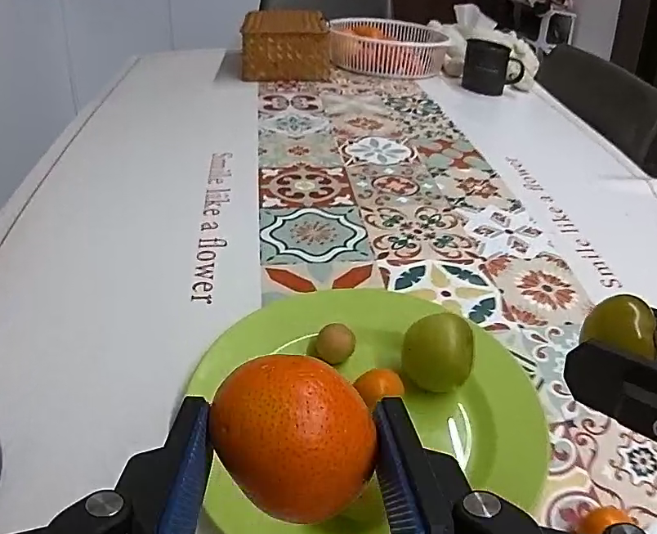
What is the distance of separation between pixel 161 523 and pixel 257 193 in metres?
0.476

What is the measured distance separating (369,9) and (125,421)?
4.238 ft

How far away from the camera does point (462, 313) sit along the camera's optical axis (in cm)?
39.5

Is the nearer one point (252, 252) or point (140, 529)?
point (140, 529)

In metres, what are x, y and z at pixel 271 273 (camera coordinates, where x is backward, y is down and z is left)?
(-0.422, 0.005, 0.048)

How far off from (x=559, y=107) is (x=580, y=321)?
65.6 centimetres

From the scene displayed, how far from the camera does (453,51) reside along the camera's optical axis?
95.7cm

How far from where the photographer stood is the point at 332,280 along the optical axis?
0.419 meters

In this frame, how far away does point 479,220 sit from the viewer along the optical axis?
1.678 ft

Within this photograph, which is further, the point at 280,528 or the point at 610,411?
the point at 280,528

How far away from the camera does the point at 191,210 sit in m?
0.497

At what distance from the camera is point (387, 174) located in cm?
57.9

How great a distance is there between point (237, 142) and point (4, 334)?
15.43 inches

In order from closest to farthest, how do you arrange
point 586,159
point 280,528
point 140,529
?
point 140,529
point 280,528
point 586,159

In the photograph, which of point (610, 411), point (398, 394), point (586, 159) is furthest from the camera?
point (586, 159)

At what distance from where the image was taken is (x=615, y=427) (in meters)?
0.305

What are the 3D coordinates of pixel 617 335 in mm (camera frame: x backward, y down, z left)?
(-140, 21, -92)

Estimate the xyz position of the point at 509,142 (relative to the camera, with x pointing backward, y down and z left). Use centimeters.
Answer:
(-70.5, -18.6, -27.3)

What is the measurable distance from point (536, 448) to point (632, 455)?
9.1 centimetres

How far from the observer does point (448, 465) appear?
0.307 ft

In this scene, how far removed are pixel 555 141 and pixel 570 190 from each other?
0.182 metres

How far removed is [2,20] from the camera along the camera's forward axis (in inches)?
44.70

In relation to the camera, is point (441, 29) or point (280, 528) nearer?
point (280, 528)
